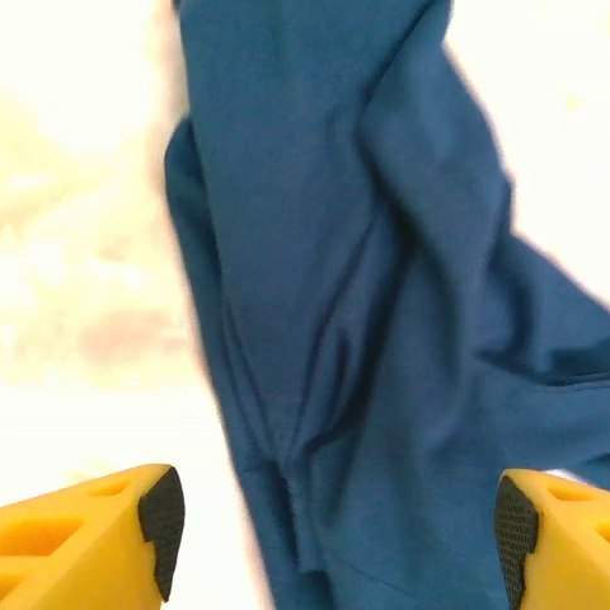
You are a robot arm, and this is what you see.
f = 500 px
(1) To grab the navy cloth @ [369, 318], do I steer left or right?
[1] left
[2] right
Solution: [2]
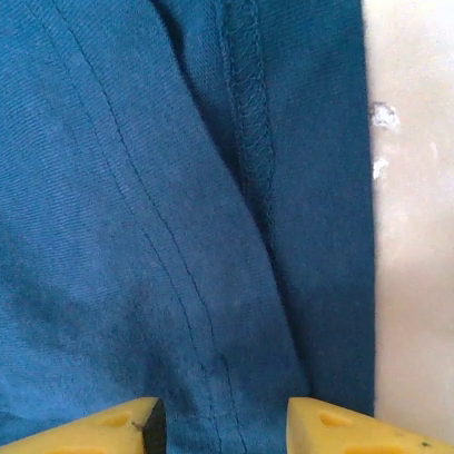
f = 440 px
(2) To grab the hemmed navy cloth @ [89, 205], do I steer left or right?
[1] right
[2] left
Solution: [2]
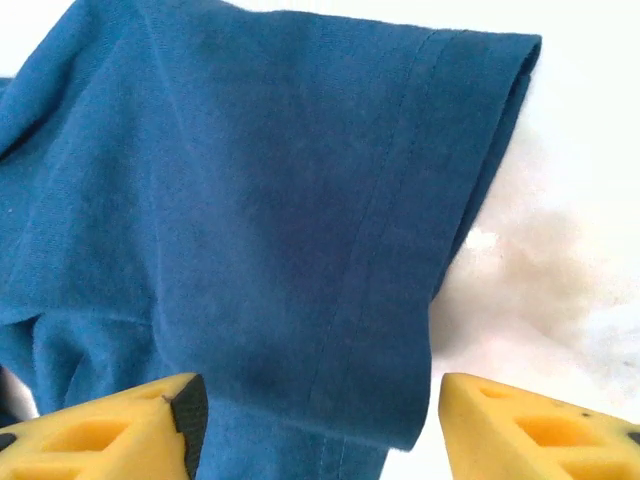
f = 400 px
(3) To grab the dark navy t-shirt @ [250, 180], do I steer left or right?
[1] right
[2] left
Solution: [2]
